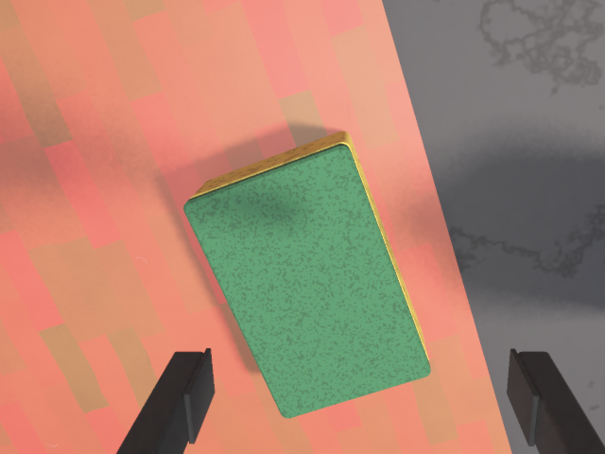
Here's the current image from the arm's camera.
The distance from the camera to the sponge at (310, 275) is 8.5 in.
Measured from the camera, the spot at (258, 154) is 9.3 in away.
Measured from the camera, the closer of the spot at (165, 91) and the spot at (438, 433) is the spot at (165, 91).
From the viewpoint of this photo, the spot at (116, 121) is 9.3 in away.
Looking through the camera, the spot at (472, 45) is about 8.6 in away.
The spot at (225, 218) sits 8.3 in from the camera.
The distance between the lens and the spot at (105, 125) is 9.4 in.
The 3D distance between the spot at (258, 154) and the sponge at (310, 275) comes to 2.2 in.
